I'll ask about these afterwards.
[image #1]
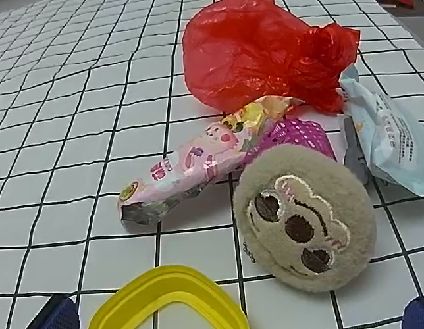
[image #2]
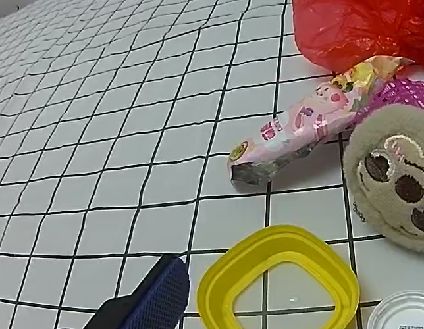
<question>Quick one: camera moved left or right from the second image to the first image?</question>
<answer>Right</answer>
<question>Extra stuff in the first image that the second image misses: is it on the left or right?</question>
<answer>Right</answer>
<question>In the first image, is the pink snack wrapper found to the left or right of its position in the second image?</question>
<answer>Left</answer>
